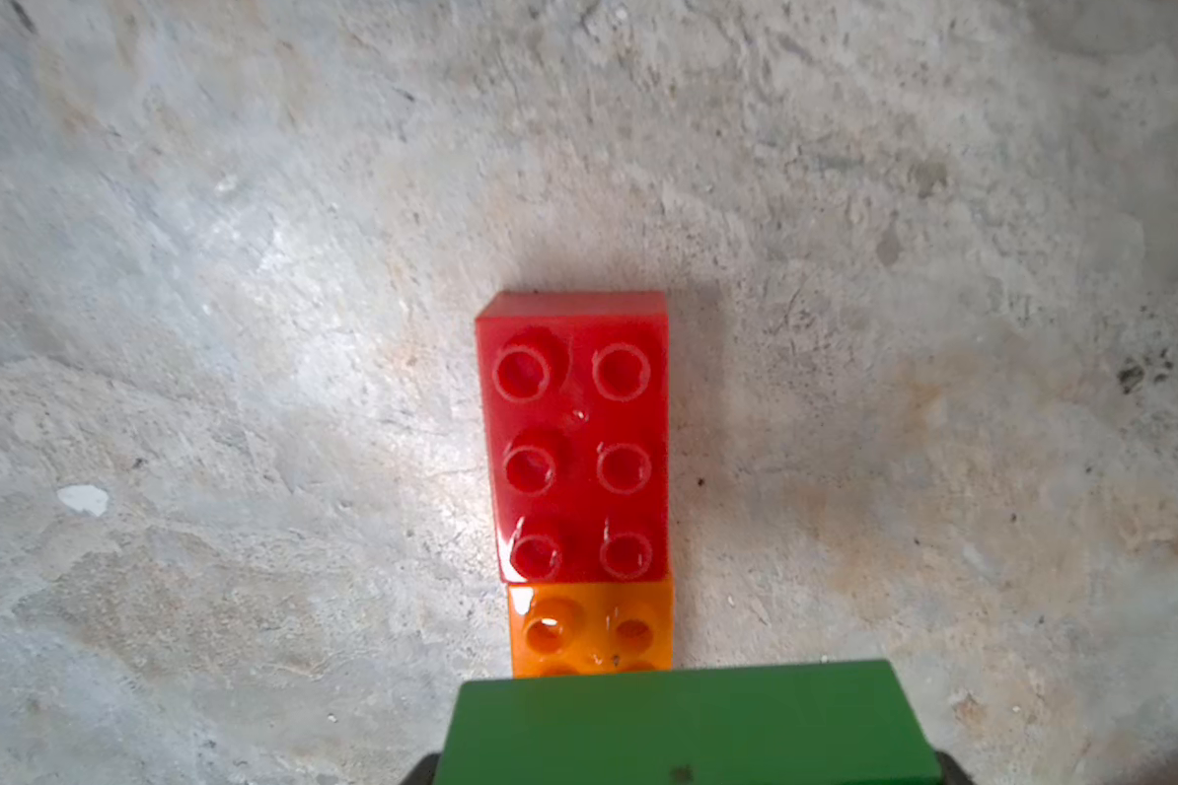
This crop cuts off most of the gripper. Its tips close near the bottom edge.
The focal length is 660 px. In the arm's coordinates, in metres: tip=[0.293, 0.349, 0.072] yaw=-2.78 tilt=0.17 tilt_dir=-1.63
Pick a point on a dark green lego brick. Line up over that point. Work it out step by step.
Dark green lego brick: pixel (605, 778)
Spot straight below the gripper: (678, 781)
Error right in the image ~ -0.010 m
Error up in the image ~ 0.011 m
Image right, in the arm's axes = (cos(yaw), sin(yaw)) = (cos(-2.78), sin(-2.78)) = (-0.935, -0.354)
Image up, in the arm's axes = (-sin(yaw), cos(yaw)) = (0.354, -0.935)
Move = error right * image right + error up * image up = -0.010 * (-0.935, -0.354) + 0.011 * (0.354, -0.935) = (0.013, -0.007) m
Target = tip + move = (0.293, 0.349) + (0.013, -0.007) = (0.306, 0.342) m
Distance to move = sqrt(0.013**2 + (-0.007)**2) = 0.015 m
Already lined up (within 0.02 m)? 0.015 < 0.02, so yes
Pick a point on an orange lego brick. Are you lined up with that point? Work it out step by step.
Orange lego brick: pixel (578, 626)
Spot straight below the gripper: (678, 781)
Error right in the image ~ -0.016 m
Error up in the image ~ 0.002 m
Image right, in the arm's axes = (cos(yaw), sin(yaw)) = (cos(-2.78), sin(-2.78)) = (-0.935, -0.354)
Image up, in the arm's axes = (-sin(yaw), cos(yaw)) = (0.354, -0.935)
Move = error right * image right + error up * image up = -0.016 * (-0.935, -0.354) + 0.002 * (0.354, -0.935) = (0.016, 0.004) m
Target = tip + move = (0.293, 0.349) + (0.016, 0.004) = (0.309, 0.353) m
Distance to move = sqrt(0.016**2 + 0.004**2) = 0.016 m
Lined up (within 0.02 m)? 0.016 < 0.02, so yes
